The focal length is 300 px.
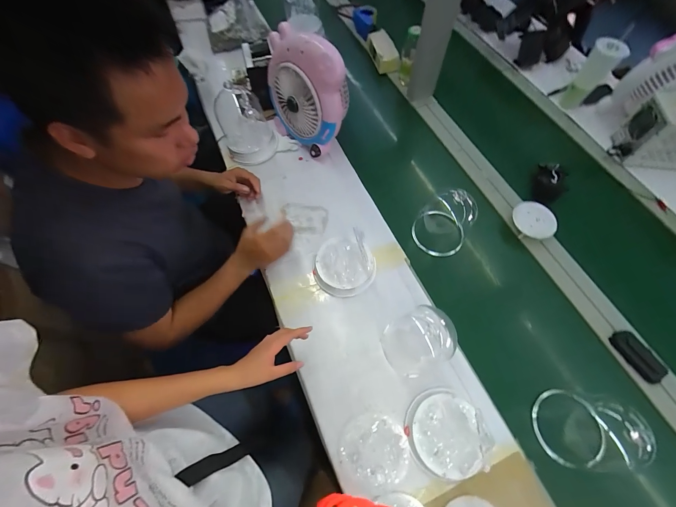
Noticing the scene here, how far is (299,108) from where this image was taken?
81.0cm

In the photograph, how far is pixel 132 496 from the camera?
0.285 metres

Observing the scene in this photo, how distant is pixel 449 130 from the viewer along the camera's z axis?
877 millimetres

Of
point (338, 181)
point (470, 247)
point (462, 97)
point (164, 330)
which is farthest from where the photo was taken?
point (462, 97)

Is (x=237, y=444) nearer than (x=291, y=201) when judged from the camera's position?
Yes

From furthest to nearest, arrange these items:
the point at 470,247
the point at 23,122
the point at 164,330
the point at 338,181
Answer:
1. the point at 338,181
2. the point at 470,247
3. the point at 164,330
4. the point at 23,122

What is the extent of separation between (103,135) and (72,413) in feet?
1.173

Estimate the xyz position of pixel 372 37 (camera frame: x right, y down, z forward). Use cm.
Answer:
(11.3, -71.3, 98.3)

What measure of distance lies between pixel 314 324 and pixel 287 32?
2.217ft

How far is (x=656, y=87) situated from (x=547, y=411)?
87.6cm

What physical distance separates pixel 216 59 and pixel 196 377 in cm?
137.5

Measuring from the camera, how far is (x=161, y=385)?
428 millimetres

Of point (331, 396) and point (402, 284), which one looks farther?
point (402, 284)

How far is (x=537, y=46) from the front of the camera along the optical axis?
0.947 m

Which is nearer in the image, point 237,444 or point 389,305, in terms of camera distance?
point 237,444

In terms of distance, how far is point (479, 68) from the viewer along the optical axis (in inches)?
36.13

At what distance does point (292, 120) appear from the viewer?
82.6 centimetres

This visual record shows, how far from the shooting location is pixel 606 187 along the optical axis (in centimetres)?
82.7

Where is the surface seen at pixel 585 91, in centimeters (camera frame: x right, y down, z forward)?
(73.6, -48.2, 88.5)

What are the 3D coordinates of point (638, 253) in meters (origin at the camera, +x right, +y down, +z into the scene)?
(0.774, 0.001, 0.766)

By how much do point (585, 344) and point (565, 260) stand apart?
0.680 feet

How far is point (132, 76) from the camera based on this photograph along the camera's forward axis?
351mm

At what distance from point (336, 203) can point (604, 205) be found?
698mm
